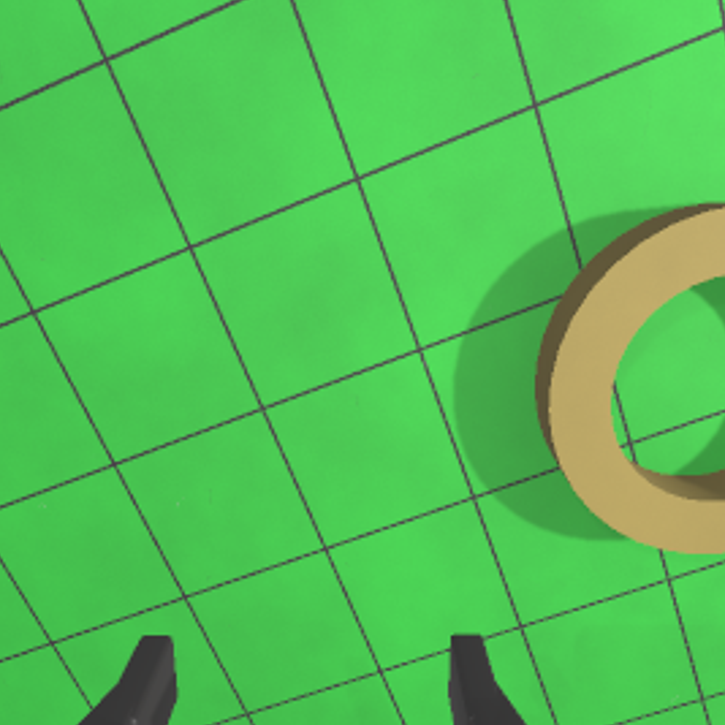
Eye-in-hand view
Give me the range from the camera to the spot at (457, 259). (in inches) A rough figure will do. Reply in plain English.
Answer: From the lens, the spot at (457, 259) is about 10in away.
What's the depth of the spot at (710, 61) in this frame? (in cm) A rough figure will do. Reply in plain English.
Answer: The spot at (710, 61) has a depth from the camera of 25cm.
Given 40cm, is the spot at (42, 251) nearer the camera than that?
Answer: yes
